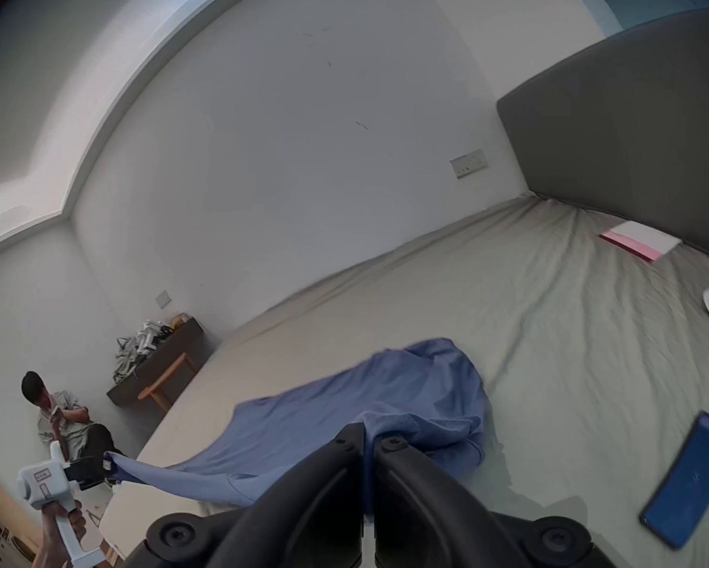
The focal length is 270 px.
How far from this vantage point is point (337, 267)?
58.23 inches

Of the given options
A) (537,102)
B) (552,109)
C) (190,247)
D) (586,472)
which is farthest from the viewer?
(190,247)

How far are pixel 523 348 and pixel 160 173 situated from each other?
6.604 ft

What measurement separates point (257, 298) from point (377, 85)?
137.2 centimetres

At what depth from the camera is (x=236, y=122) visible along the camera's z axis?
123.6cm

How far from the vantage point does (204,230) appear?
4.895ft

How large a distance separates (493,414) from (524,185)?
50.62 inches

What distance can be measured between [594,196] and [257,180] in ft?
4.961

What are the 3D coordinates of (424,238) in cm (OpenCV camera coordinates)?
(33.4, -22.5, 127.4)

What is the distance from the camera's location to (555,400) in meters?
0.279

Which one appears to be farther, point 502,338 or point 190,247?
point 190,247

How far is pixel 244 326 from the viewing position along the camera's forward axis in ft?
5.337

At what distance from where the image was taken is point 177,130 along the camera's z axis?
1.266 metres

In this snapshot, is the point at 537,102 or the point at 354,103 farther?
the point at 354,103

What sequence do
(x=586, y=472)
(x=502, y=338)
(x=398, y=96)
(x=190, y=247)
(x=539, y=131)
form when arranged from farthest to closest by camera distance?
(x=190, y=247) → (x=398, y=96) → (x=539, y=131) → (x=502, y=338) → (x=586, y=472)

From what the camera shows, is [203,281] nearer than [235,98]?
No

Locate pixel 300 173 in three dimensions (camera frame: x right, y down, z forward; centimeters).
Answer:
(-28.1, -57.0, 131.7)

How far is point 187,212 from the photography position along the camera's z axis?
145.7 centimetres

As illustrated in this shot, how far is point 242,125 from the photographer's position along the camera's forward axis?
1243 mm

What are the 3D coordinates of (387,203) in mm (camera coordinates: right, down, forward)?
(159, -406, 1321)

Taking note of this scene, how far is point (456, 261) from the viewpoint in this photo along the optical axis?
86.1cm

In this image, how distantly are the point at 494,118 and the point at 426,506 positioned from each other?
1.507m

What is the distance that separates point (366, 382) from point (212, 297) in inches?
59.22
